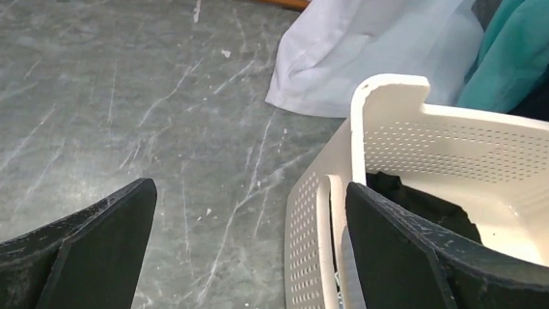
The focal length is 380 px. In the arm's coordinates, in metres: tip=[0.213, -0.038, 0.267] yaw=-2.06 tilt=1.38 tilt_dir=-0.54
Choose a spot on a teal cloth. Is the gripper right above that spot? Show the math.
Teal cloth: at (522, 37)
Spot straight below the gripper: (186, 282)
Offset right in the picture ≈ 0.338 m
Offset up in the picture ≈ 0.258 m
Picture right, in the arm's axes = (cos(yaw), sin(yaw)) = (cos(-2.06), sin(-2.06)) = (-0.470, -0.883)
Picture up, in the arm's axes = (-sin(yaw), cos(yaw)) = (0.883, -0.470)
Move = offset right × picture right + offset up × picture up = 0.338 × (-0.470, -0.883) + 0.258 × (0.883, -0.470) = (0.069, -0.420) m
Goal = tip + move = (0.213, -0.038) + (0.069, -0.420) = (0.282, -0.458) m
Distance to move = √(0.069² + (-0.420)²) = 0.426 m
Lined up (within 0.02 m)? 0.426 ≥ 0.02, so no
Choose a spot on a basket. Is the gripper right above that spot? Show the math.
Basket: at (495, 164)
Spot straight below the gripper: (186, 282)
Offset right in the picture ≈ 0.326 m
Offset up in the picture ≈ 0.129 m
Picture right, in the arm's axes = (cos(yaw), sin(yaw)) = (cos(-2.06), sin(-2.06)) = (-0.470, -0.883)
Picture up, in the arm's axes = (-sin(yaw), cos(yaw)) = (0.883, -0.470)
Move = offset right × picture right + offset up × picture up = 0.326 × (-0.470, -0.883) + 0.129 × (0.883, -0.470) = (-0.039, -0.348) m
Goal = tip + move = (0.213, -0.038) + (-0.039, -0.348) = (0.174, -0.386) m
Distance to move = √((-0.039)² + (-0.348)²) = 0.350 m
Lined up (within 0.02 m)? 0.350 ≥ 0.02, so no
